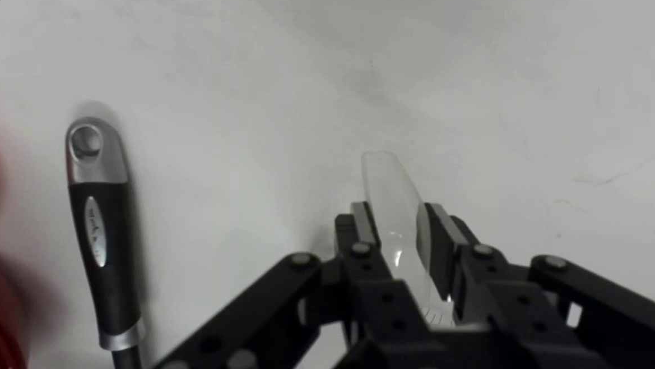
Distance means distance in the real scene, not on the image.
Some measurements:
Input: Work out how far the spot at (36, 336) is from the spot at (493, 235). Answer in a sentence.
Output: The spot at (36, 336) and the spot at (493, 235) sit about 31.7cm from each other.
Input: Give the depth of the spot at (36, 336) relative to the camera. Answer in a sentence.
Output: The estimated depth of the spot at (36, 336) from the camera is 27.2cm.
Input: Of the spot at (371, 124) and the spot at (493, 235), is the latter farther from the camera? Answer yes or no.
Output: Yes.
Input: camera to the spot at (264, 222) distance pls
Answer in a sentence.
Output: The spot at (264, 222) appears at a camera distance of 25.9cm.
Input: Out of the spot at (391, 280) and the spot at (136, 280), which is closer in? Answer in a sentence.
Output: Measured from the camera, the closer of the spot at (391, 280) and the spot at (136, 280) is the spot at (391, 280).
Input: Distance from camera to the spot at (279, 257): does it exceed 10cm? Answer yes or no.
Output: Yes.
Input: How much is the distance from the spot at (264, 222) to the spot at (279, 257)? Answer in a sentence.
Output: The spot at (264, 222) and the spot at (279, 257) sit about 2.6cm from each other.
